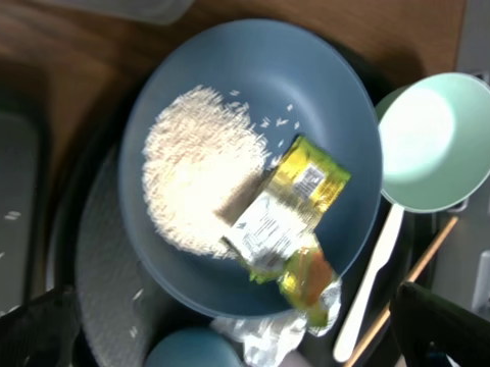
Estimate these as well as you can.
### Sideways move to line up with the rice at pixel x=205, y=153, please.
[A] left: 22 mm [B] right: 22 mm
A

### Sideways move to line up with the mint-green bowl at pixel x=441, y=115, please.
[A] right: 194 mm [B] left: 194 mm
A

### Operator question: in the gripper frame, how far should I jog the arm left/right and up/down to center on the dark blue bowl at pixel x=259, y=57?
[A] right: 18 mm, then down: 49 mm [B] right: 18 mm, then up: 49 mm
B

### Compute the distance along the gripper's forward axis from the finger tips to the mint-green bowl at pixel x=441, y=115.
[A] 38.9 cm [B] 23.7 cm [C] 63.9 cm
B

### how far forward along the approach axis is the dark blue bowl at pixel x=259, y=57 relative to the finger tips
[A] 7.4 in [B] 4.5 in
A

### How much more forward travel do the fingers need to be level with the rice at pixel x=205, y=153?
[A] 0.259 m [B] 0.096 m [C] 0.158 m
C

